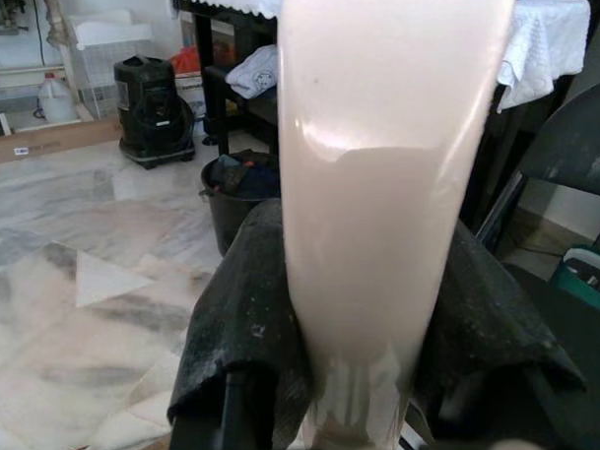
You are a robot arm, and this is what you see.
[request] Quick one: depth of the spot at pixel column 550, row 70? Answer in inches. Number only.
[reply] 26.8
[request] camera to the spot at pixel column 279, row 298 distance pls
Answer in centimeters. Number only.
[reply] 6.0
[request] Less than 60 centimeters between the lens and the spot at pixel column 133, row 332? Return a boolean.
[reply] false
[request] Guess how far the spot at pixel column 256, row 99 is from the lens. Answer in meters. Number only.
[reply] 1.187
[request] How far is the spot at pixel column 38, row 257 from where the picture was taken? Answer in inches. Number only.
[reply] 48.3
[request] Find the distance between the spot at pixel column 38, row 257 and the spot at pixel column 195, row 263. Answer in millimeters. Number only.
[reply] 483
